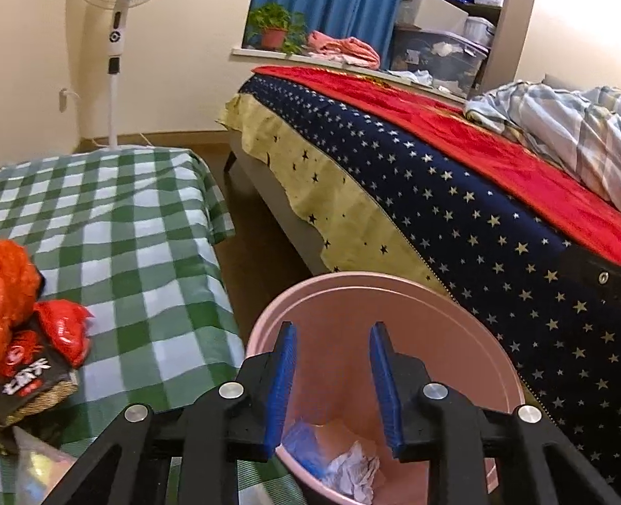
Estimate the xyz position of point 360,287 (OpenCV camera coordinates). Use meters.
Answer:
(0.052, 0.037, 0.334)

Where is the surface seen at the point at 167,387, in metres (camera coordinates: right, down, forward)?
(-0.092, 0.085, 0.175)

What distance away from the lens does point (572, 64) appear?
4.992 feet

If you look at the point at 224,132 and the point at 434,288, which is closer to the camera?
the point at 434,288

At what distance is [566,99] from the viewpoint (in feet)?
1.76

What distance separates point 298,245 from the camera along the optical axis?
656mm

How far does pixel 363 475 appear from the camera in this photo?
365 millimetres

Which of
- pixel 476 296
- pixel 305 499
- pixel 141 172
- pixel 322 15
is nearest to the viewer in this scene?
pixel 305 499

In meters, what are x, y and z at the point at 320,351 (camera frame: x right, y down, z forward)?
(0.010, 0.110, 0.345)

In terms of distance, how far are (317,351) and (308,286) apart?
88 mm

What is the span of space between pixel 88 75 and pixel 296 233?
126.3 centimetres

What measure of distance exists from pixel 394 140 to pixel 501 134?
0.55 metres

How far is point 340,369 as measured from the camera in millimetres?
380

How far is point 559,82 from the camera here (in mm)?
1466

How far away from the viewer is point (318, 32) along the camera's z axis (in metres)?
1.73

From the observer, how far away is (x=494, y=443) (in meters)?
0.06

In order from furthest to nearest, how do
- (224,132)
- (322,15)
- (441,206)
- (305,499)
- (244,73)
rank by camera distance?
(322,15), (224,132), (244,73), (441,206), (305,499)

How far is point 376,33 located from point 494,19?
39.27 inches

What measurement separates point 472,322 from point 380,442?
25.4 cm

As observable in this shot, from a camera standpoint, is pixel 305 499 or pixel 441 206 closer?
pixel 305 499

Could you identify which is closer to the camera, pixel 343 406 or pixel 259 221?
pixel 343 406

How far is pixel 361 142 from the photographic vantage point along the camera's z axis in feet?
1.45

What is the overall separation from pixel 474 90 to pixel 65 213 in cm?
263.3
